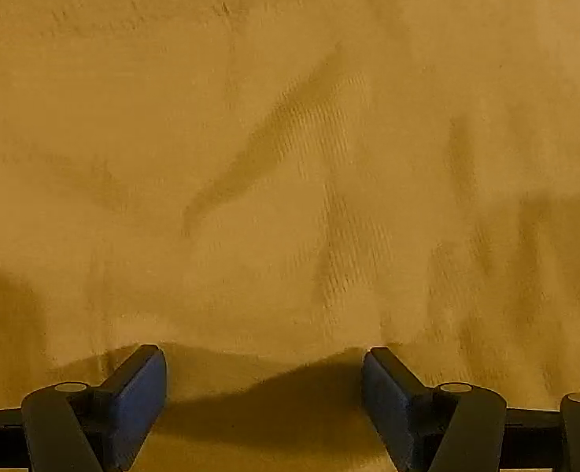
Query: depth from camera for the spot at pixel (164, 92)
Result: 0.186 metres
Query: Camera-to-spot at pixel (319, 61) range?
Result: 0.195 metres
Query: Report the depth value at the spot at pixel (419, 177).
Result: 0.178 metres
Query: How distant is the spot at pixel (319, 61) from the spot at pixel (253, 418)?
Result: 0.119 metres
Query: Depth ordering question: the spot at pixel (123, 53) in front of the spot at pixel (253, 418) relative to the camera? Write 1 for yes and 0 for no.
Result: 0
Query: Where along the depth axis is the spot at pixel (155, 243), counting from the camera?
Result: 0.161 metres
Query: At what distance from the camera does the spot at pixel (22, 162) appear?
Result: 0.170 metres
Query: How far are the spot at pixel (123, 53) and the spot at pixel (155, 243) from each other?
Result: 0.075 metres
